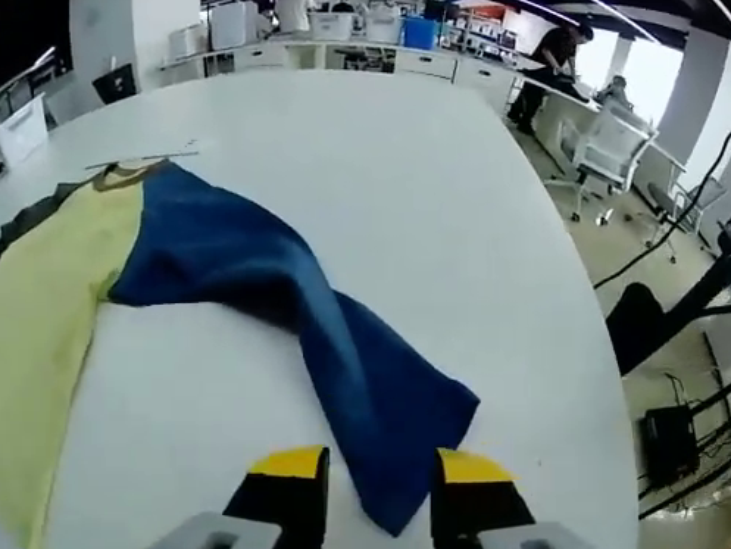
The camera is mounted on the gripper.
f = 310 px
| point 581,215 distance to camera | 181.4 cm |
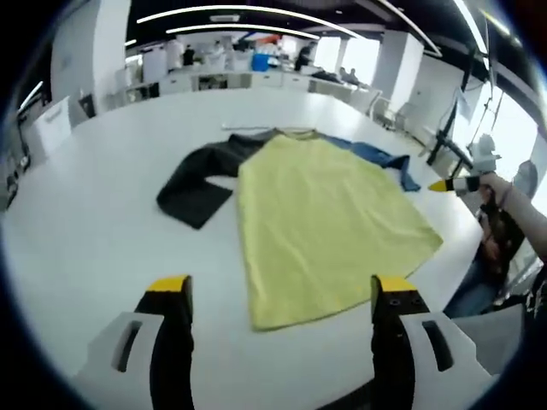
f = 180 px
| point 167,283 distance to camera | 8.5 cm |
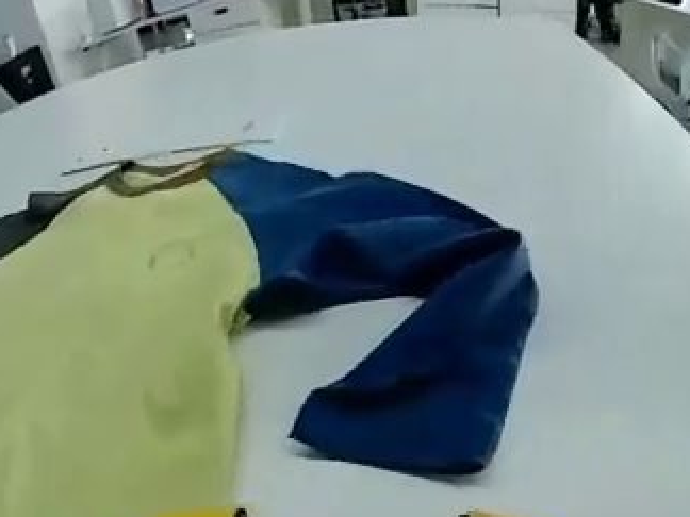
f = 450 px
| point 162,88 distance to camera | 68.7 cm |
